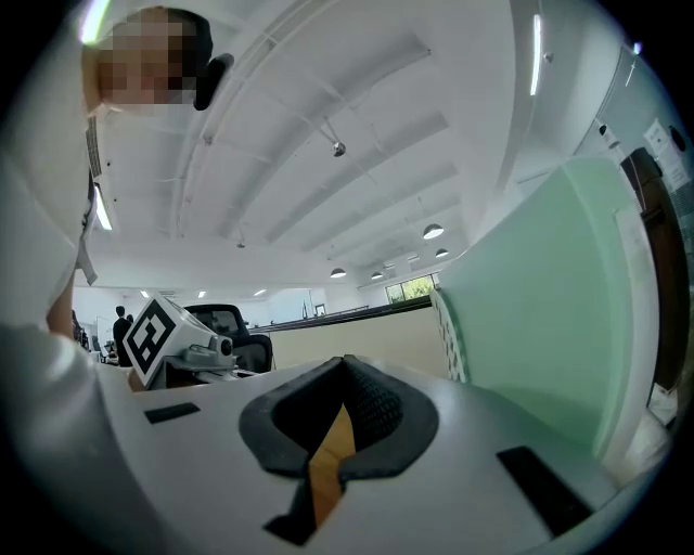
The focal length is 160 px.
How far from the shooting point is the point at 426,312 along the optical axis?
0.504m

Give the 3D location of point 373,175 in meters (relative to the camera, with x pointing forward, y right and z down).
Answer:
(3.119, 0.600, -2.119)

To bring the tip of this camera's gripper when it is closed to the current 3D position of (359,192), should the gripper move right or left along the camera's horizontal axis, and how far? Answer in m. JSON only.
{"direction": "right", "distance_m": 0.338}

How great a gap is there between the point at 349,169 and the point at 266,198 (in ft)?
5.992

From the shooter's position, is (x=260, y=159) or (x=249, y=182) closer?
(x=260, y=159)

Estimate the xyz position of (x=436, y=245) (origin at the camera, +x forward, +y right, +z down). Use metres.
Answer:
(5.188, 3.151, -1.033)

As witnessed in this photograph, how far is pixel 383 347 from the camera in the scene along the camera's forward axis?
1.912ft

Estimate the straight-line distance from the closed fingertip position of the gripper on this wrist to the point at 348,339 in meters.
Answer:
0.624

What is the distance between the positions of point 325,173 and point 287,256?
3.269 metres

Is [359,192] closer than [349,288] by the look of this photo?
Yes

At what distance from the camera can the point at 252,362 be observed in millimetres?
603

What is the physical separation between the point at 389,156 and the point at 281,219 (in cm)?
288.3

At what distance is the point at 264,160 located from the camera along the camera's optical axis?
90.33 inches

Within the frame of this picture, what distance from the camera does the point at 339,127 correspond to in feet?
6.824

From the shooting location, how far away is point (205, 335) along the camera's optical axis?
13.8 cm

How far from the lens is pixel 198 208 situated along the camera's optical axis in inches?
102.29

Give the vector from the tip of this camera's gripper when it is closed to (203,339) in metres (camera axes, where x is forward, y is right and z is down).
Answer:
(0.027, -0.141, 0.014)

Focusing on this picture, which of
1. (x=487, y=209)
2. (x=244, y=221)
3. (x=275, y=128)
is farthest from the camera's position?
(x=244, y=221)

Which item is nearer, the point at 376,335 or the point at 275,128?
the point at 376,335

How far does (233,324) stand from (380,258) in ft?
18.598

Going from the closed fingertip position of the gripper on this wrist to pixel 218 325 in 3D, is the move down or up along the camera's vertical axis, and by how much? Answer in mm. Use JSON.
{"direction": "down", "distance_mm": 149}

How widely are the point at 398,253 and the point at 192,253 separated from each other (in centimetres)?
647.5

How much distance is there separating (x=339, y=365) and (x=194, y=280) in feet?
17.912

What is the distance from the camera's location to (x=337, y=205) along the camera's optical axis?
3.832 m

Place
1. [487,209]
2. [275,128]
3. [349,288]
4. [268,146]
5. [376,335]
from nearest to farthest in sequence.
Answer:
[376,335] < [275,128] < [268,146] < [487,209] < [349,288]

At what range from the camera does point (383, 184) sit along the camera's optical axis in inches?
134.05

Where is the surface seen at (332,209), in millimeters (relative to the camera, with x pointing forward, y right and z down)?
(3944, -320, -1651)
